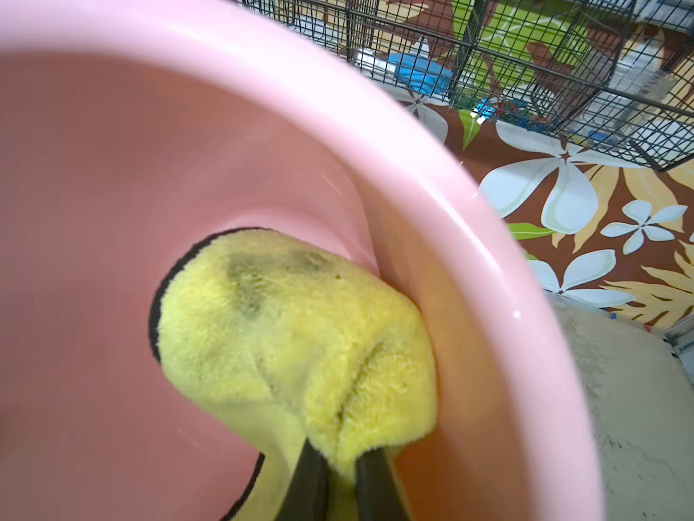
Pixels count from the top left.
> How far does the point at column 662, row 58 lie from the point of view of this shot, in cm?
Maybe 35.0 centimeters.
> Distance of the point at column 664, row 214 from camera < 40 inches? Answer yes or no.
Yes.
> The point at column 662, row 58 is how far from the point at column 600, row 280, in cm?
Straight line: 35.2 centimeters.
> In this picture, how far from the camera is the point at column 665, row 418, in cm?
It's 44.6 centimeters away.
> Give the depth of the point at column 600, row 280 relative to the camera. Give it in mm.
Around 567 millimeters.
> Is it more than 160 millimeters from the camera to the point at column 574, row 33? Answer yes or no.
Yes.
